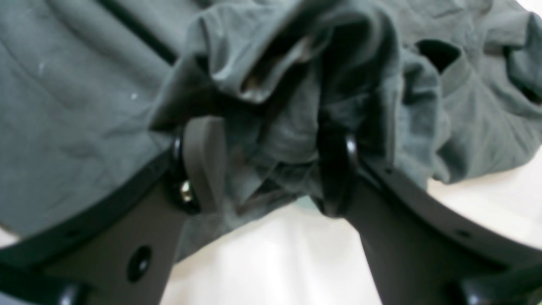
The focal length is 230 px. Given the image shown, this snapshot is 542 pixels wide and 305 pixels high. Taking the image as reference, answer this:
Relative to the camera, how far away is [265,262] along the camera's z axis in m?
0.171

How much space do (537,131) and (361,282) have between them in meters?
0.243

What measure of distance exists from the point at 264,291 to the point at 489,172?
0.744 feet

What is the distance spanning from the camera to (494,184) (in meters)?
0.229

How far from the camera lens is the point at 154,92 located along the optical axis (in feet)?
0.480

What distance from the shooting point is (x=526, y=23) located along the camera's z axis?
222mm

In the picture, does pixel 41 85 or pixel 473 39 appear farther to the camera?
pixel 473 39

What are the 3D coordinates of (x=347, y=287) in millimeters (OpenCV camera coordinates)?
(63, 111, 190)

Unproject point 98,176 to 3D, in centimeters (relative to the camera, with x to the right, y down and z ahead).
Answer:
(-10.4, 1.4, 13.9)

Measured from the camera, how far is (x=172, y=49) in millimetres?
143

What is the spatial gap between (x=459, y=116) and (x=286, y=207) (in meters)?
0.160

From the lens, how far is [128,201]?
66 mm

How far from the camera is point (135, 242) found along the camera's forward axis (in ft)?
0.218

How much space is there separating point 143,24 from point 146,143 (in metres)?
0.072

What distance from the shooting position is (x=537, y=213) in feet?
0.812

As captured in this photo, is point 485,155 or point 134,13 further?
point 485,155

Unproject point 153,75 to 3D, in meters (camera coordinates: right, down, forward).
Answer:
(-0.074, -0.048, 0.145)

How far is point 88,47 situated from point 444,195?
0.297 m

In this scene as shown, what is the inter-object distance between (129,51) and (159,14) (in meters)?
0.030

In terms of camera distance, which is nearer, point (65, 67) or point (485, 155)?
point (65, 67)

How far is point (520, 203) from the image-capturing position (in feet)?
0.786
